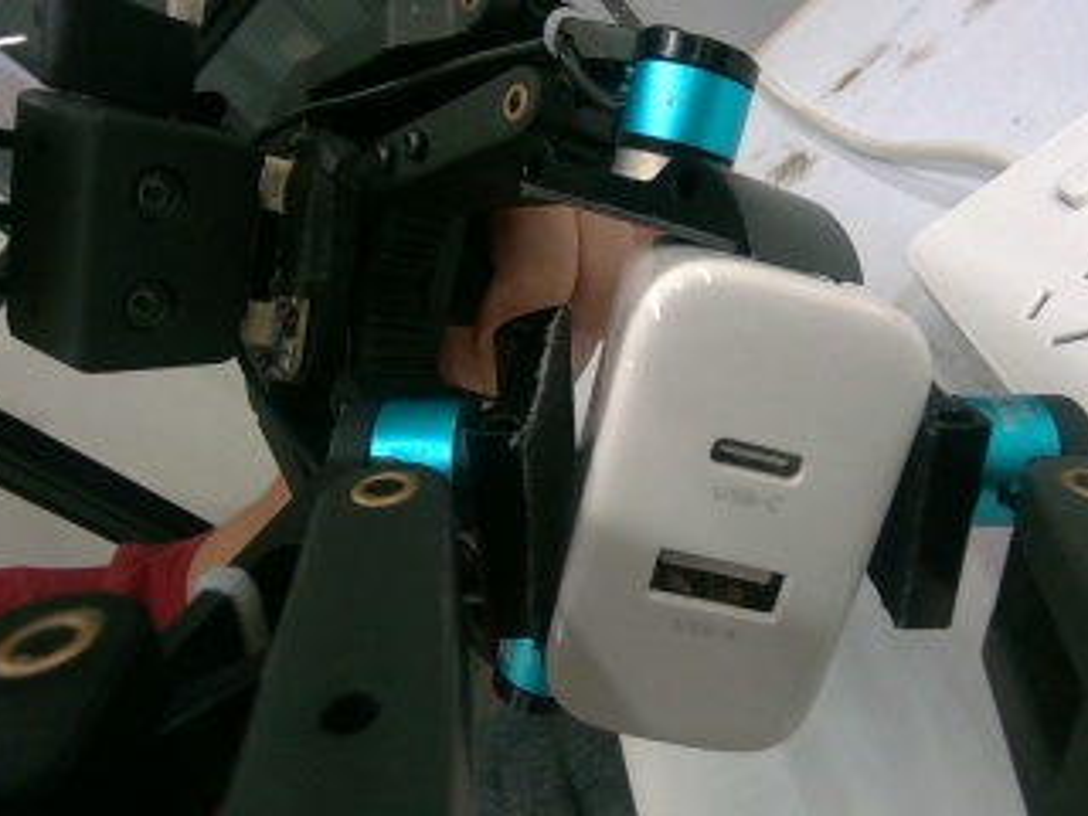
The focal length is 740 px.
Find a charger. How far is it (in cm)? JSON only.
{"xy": [736, 511], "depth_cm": 8.0}
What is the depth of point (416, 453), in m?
0.084
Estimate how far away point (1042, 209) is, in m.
0.182
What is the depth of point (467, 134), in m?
0.110
